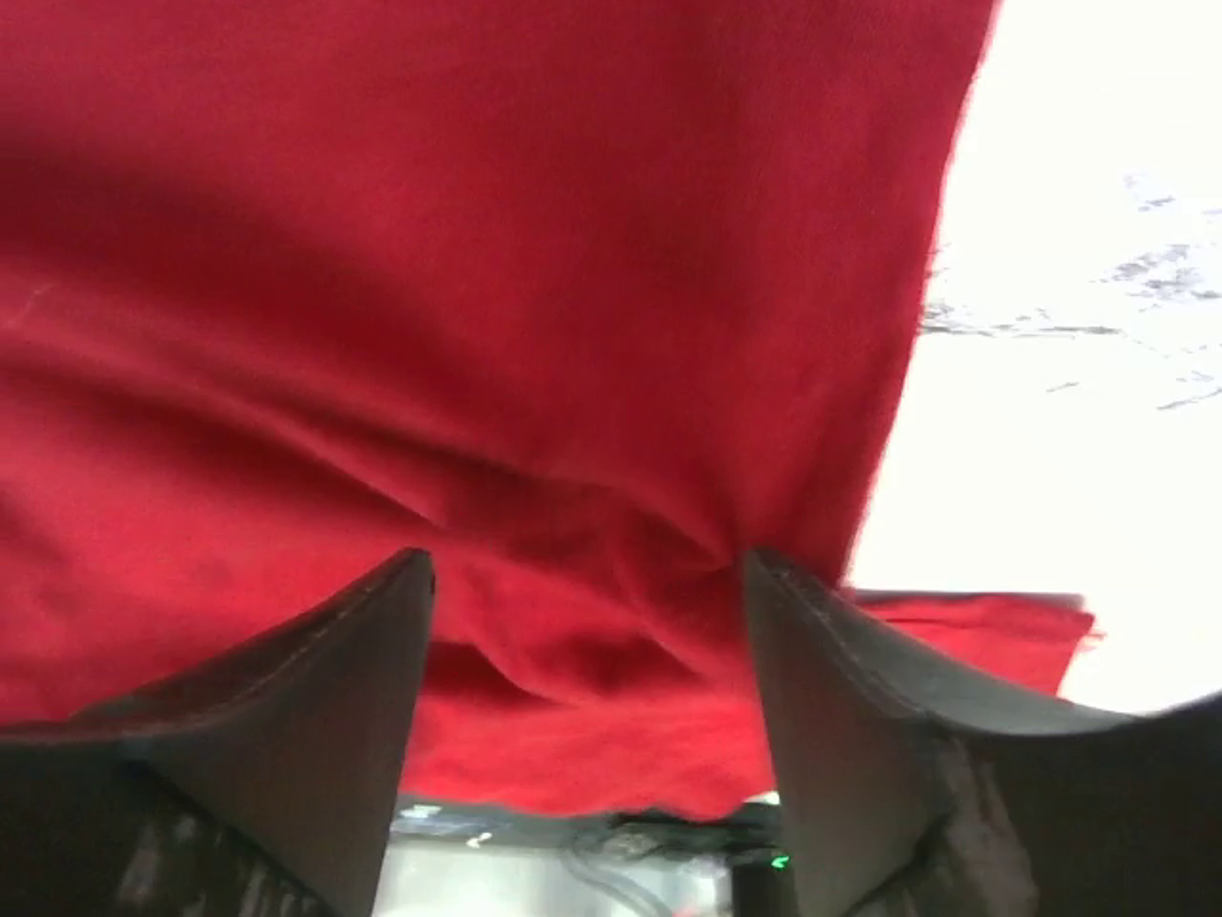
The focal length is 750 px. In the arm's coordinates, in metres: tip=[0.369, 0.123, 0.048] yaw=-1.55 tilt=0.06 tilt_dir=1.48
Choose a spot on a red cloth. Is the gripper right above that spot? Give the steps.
Red cloth: at (531, 291)
Spot straight below the gripper: (596, 436)
Gap right in the picture ≈ -0.012 m
Gap up in the picture ≈ 0.035 m
Picture right, in the arm's axes = (cos(yaw), sin(yaw)) = (cos(-1.55), sin(-1.55)) = (0.021, -1.000)
Picture up, in the arm's axes = (-sin(yaw), cos(yaw)) = (1.000, 0.021)
Move = gap right * picture right + gap up * picture up = -0.012 * (0.021, -1.000) + 0.035 * (1.000, 0.021) = (0.035, 0.013) m
Goal = tip + move = (0.369, 0.123) + (0.035, 0.013) = (0.404, 0.136) m
Distance to move = sqrt(0.035^2 + 0.013^2) = 0.037 m
Lined up (within 0.02 m)? 0.037 >= 0.02, so no
